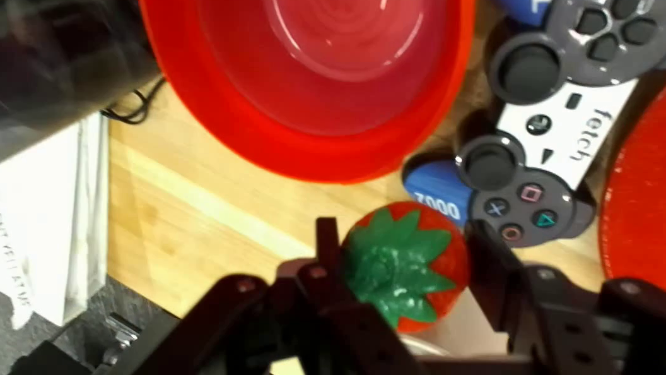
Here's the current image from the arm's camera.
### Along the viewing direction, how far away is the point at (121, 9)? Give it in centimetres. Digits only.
25.5

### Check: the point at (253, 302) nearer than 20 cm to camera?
Yes

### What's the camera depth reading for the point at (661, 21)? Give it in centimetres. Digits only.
16.6

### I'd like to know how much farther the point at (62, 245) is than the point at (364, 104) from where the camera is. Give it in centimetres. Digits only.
18.4

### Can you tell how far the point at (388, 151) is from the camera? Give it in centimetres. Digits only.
21.0

